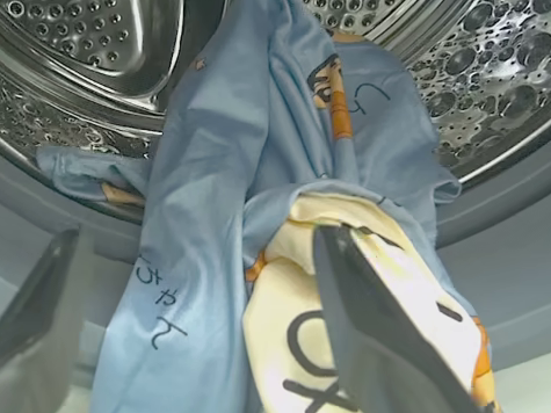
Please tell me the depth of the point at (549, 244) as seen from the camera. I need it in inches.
9.0 inches
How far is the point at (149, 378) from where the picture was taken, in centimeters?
16.4 centimeters
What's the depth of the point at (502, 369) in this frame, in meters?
0.230 meters
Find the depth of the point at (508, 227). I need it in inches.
9.5 inches
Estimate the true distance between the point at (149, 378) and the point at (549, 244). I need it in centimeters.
15.5 centimeters
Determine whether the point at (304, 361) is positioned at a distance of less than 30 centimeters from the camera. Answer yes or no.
Yes
